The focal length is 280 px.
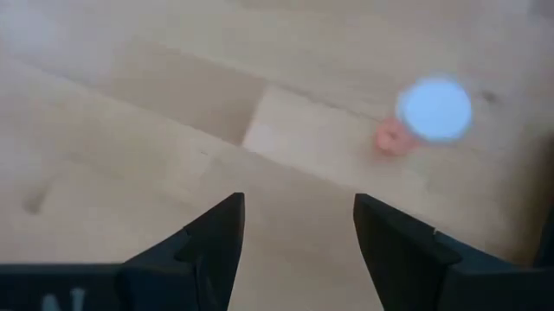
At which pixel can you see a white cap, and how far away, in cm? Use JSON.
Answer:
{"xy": [430, 114], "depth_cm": 11.1}

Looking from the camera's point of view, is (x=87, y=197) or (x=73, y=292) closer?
(x=73, y=292)

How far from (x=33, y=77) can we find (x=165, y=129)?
0.389 feet

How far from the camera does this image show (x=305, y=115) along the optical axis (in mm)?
181

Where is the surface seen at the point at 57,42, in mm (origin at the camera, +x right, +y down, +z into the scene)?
(-166, -86, 214)

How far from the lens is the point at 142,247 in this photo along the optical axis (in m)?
0.19

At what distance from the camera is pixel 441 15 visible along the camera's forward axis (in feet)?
0.58

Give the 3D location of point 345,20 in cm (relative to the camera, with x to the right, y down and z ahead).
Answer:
(4.6, -8.9, 18.5)

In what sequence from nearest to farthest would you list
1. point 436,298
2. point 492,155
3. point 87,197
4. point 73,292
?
point 73,292, point 436,298, point 492,155, point 87,197

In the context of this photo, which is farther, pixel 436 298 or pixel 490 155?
pixel 490 155

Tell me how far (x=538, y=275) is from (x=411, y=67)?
0.521ft

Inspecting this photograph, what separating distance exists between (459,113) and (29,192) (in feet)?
0.88

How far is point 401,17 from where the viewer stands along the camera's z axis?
180mm

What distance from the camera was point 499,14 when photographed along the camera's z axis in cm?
17.3

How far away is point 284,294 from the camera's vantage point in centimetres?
17.1

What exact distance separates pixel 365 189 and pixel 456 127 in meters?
0.07

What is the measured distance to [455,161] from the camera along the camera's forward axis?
6.54 inches

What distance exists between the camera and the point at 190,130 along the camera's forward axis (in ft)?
0.62
